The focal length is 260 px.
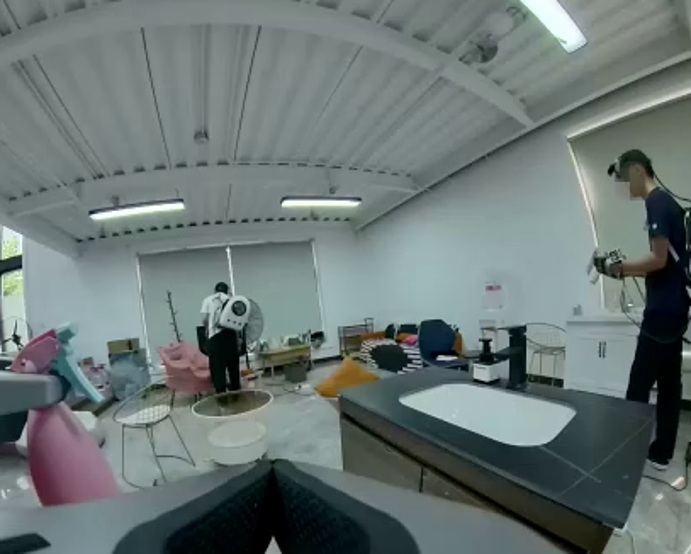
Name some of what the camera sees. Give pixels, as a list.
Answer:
- spray bottle (67, 451)
- black counter (608, 451)

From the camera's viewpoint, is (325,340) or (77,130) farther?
(325,340)

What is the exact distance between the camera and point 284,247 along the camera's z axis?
525.0 cm

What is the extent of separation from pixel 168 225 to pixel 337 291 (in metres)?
3.649

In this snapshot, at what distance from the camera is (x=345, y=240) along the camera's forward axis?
589.4cm

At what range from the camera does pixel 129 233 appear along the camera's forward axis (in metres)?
3.767

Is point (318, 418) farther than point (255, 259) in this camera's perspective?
No

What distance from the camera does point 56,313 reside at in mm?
2753

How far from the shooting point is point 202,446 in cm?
169.3

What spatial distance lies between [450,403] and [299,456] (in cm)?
138.8

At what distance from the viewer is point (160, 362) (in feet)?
12.302

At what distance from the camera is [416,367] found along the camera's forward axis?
3553 mm

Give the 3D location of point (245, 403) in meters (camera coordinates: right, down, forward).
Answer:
(-0.787, 1.028, 1.804)

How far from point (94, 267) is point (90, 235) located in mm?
622

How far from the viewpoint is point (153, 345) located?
374.9cm

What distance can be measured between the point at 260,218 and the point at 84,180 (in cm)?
311.7

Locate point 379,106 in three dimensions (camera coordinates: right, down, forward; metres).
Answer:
(0.412, -1.731, 2.556)

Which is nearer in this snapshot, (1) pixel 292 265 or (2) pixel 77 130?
(2) pixel 77 130
